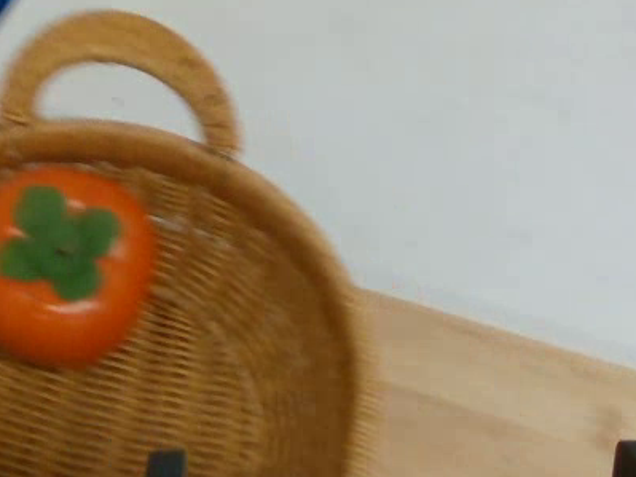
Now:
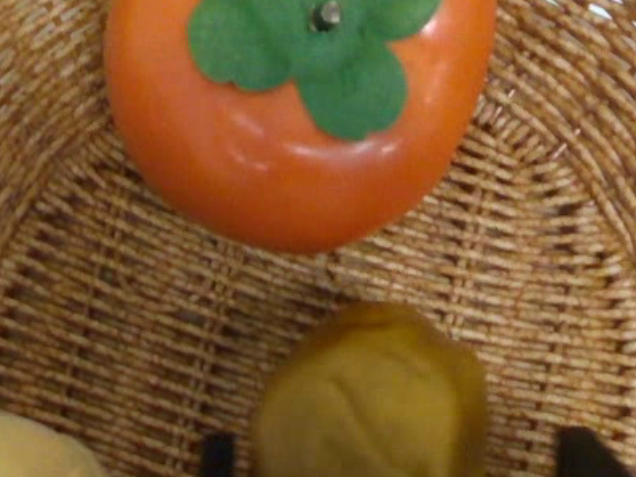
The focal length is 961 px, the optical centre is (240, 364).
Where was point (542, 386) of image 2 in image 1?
[209, 436]
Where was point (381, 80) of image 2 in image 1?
[90, 276]
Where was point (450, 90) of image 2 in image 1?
[126, 279]
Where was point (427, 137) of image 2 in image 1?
[117, 302]
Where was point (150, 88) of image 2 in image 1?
out of view
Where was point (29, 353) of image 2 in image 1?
out of view
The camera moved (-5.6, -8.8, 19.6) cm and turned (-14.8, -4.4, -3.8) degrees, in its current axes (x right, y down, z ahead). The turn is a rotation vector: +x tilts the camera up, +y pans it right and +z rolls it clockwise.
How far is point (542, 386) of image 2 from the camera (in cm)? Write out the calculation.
In image 1: (209, 436)
Lens distortion: small
Without the rotation = (209, 436) rotated by (14.8, 4.4, 3.8) degrees = (287, 186)
Shift in x = 287 − 542 = -255 px
Pixels from centre = 287 − 240 = 47 px
Depth = (focal length × move right − pixels from centre × move ahead) ÷ shift = (961 × (-5.6) − 47 × 19.6) ÷ (-255) = (-5381.6 − 921.2) ÷ (-255) = -6302.8 ÷ (-255) = 24.7 cm
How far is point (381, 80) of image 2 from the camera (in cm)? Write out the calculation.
In image 1: (90, 276)
Lens distortion: small
Without the rotation = (90, 276) rotated by (14.8, 4.4, 3.8) degrees = (173, 8)
Shift in x = 173 − 381 = -208 px
Pixels from centre = 173 − 240 = -67 px
Depth = (focal length × move right − pixels from centre × move ahead) ÷ shift = (961 × (-5.6) − (-67) × 19.6) ÷ (-208) = (-5381.6 − (-1313.2)) ÷ (-208) = -4068.4 ÷ (-208) = 19.6 cm
